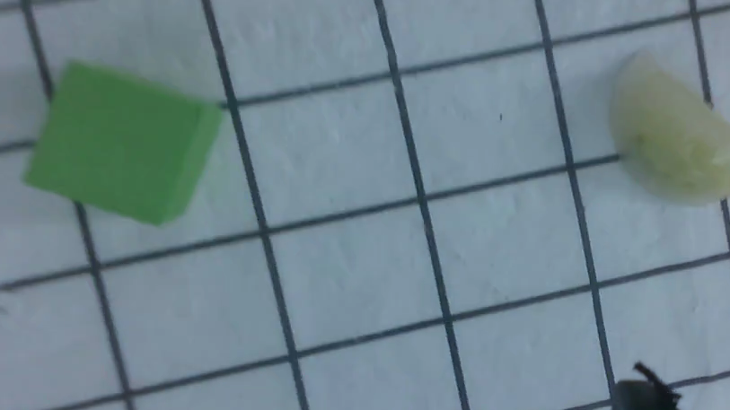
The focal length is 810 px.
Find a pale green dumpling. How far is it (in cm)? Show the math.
Position in the image: (679, 143)
Endpoints: (640, 182), (709, 105)
Size in pixels = sqrt((709 - 640)^2 + (182 - 105)^2) = 103 px
Physical size ≈ 3.3 cm
Depth = focal length * physical size / size in pixels = 810 * 3.3 / 103 = 26.0 cm
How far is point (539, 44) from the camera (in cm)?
26.2
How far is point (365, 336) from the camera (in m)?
0.260
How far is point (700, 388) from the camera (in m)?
0.278
